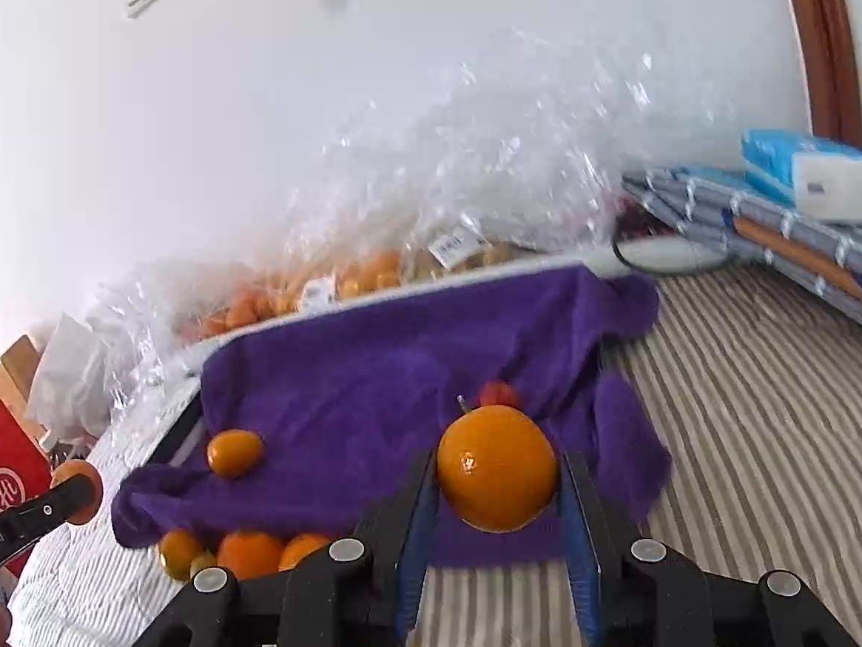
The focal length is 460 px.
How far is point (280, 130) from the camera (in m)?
0.451
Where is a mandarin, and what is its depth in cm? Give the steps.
Location: (496, 466)
Opposite edges: (459, 417), (534, 520)
Size in pixels = √((534 − 459)² + (520 − 417)²) = 127 px
True size ≈ 3.2 cm
Distance = focal length × true size ÷ size in pixels = 460 × 3.2 ÷ 127 = 11.6 cm
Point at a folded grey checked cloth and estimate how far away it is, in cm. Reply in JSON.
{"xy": [858, 265], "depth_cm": 20.7}
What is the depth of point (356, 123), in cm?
45.1
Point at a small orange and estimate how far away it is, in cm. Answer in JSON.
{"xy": [235, 450], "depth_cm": 26.4}
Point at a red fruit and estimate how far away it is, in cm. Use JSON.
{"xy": [496, 394], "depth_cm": 25.2}
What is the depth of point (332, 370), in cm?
35.2
